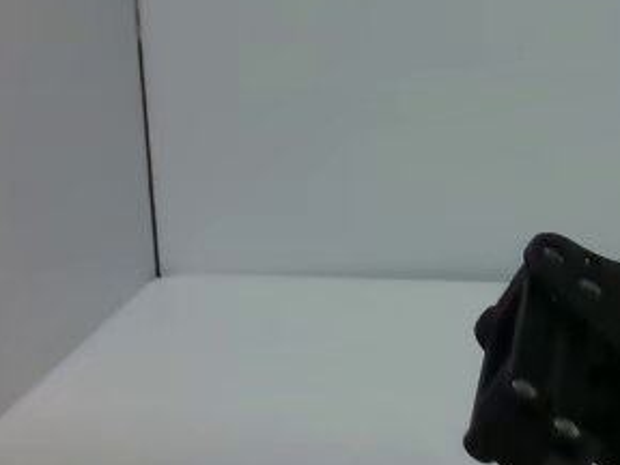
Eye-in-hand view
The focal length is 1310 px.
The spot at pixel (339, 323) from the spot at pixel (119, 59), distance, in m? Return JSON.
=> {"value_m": 0.228}
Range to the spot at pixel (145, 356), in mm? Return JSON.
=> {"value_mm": 797}
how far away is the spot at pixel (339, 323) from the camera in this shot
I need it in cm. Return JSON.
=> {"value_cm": 82.8}
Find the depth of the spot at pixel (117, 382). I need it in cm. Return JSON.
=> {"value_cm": 76.4}
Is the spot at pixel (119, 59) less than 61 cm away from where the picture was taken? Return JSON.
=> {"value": false}
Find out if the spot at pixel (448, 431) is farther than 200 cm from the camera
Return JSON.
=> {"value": false}
